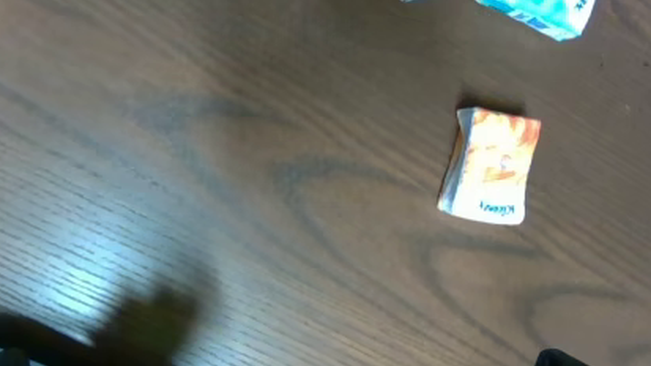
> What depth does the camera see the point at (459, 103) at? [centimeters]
37.8 centimeters
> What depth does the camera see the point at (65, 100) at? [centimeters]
30.9 centimeters
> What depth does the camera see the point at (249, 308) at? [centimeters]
34.4 centimeters
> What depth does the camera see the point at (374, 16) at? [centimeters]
35.9 centimeters
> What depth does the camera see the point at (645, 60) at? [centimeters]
41.8 centimeters
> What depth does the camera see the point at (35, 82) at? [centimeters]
30.4 centimeters
